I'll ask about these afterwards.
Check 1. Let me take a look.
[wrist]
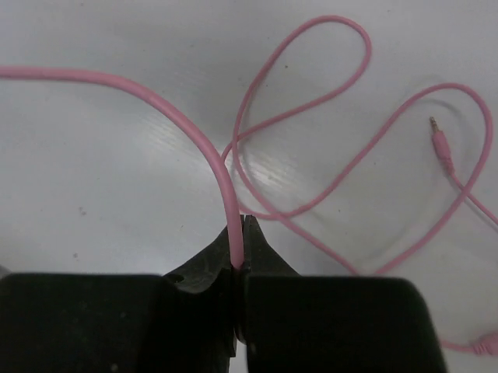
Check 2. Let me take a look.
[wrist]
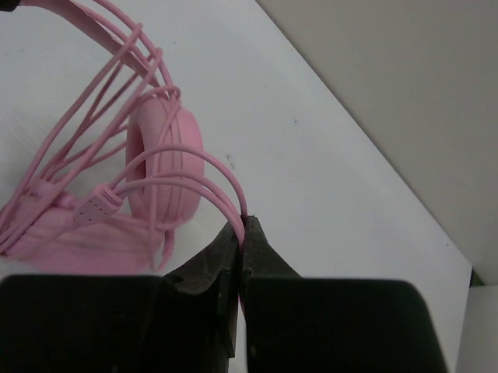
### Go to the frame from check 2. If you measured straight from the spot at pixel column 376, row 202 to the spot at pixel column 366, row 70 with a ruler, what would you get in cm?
I get 25cm.

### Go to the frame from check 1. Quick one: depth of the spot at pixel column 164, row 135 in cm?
Approximately 27cm.

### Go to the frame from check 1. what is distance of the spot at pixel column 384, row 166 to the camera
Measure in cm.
It's roughly 25cm from the lens.

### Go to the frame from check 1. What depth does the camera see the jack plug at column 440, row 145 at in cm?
The camera is 24cm from the jack plug at column 440, row 145.

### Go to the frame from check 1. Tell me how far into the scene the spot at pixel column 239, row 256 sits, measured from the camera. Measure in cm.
Depth: 9cm.

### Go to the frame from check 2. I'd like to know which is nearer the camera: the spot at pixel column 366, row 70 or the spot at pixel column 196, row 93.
The spot at pixel column 196, row 93, it seems.

